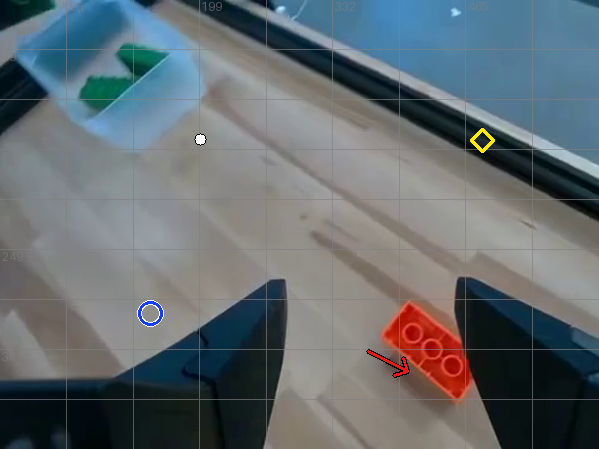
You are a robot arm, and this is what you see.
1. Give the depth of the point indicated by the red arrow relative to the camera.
28 centimetres
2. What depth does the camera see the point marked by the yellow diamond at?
33 centimetres
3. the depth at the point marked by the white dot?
43 centimetres
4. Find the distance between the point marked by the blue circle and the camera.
36 centimetres
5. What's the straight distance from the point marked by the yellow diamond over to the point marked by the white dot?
28 centimetres
